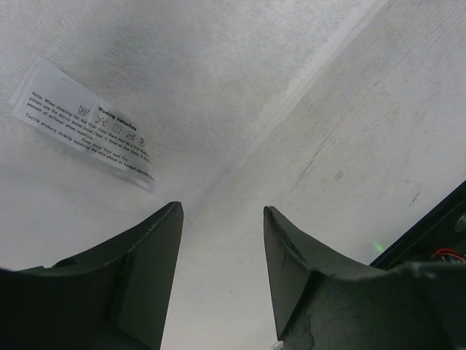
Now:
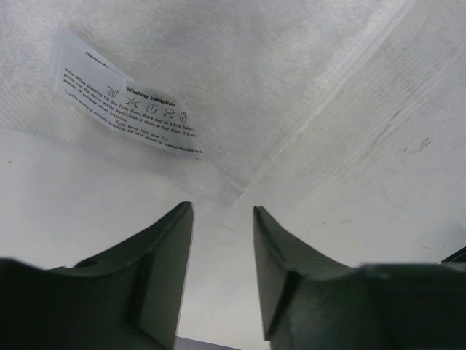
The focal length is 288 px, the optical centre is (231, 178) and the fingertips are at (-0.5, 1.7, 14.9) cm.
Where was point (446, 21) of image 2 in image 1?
[345, 87]
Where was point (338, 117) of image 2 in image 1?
[274, 154]
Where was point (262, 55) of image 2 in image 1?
[208, 104]
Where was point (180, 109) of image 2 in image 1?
[141, 134]
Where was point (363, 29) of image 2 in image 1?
[285, 90]
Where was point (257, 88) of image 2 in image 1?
[203, 130]
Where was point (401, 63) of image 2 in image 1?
[318, 114]
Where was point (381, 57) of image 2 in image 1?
[304, 110]
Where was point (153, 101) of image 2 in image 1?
[118, 122]
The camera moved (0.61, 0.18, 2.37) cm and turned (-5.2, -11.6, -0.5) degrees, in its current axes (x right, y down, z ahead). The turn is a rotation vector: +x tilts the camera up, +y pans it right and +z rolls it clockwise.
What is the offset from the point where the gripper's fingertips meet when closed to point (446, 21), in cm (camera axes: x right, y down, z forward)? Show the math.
In image 1: (345, 87)
Lens distortion: small
With the camera's turn undone = (345, 87) rotated by (5.2, 11.6, 0.5) degrees = (426, 46)
Parallax in y = 46 - 21 = 25 px
Pixels from centre = 46 - 178 = -132 px
Depth = (focal length * move down - pixels from centre * move ahead) / parallax = (288 * 0.18 - (-132) * 2.37) / 25 = (51.84 - (-312.84)) / 25 = 364.68 / 25 = 14.6 cm
Right of the camera ≈ 11.1 cm
Down from the camera ≈ -8.1 cm
Offset = (right, down, depth) - fingertips = (11.1, -8.1, 14.6) - (-0.5, 1.7, 14.9) = (11.6, -9.8, -0.3) cm
Between the fingers? no
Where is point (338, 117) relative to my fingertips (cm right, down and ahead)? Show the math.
In image 1: (274, 154)
Lens distortion: small
With the camera's turn undone = (274, 154) rotated by (5.2, 11.6, 0.5) degrees = (338, 126)
Parallax in y = 126 - 117 = 9 px, too small to triangulate
Depth by eye ≈ 16.3 cm
Right of the camera = (x - centre x) * depth / focal length = (338 - 231) * 16.3 / 288 = 6.1 cm
Down from the camera = (y - centre y) * depth / focal length = (117 - 178) * 16.3 / 288 = -3.5 cm
Offset = (right, down, depth) - fingertips = (6.1, -3.5, 16.3) - (-0.5, 1.7, 14.9) = (6.6, -5.2, 1.4) cm
Between the fingers? no
